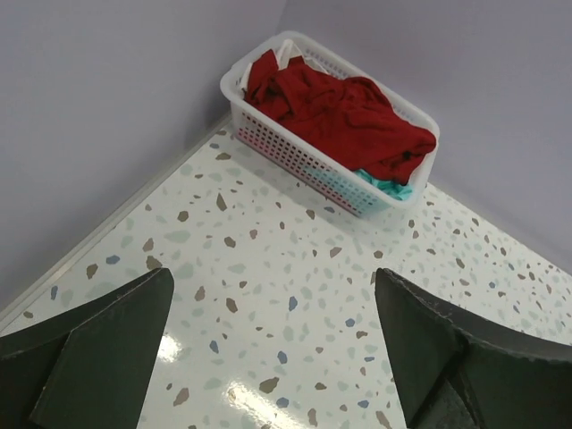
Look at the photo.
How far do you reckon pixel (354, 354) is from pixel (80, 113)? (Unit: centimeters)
distance from pixel (354, 354) to pixel (80, 113) is roughly 43.0 centimeters
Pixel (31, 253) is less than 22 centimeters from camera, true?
no
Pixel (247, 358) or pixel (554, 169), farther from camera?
In this photo, of pixel (247, 358) and pixel (554, 169), the more distant one is pixel (554, 169).
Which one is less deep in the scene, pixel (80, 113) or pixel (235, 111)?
Of pixel (80, 113) and pixel (235, 111), the lower depth value goes to pixel (80, 113).
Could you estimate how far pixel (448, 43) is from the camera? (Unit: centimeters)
The picture puts pixel (448, 43) at a depth of 57.4 centimeters.
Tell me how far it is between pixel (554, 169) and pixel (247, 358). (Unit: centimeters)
Pixel (554, 169) and pixel (247, 358) are 63.2 centimeters apart.
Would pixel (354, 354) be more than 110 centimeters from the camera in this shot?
no
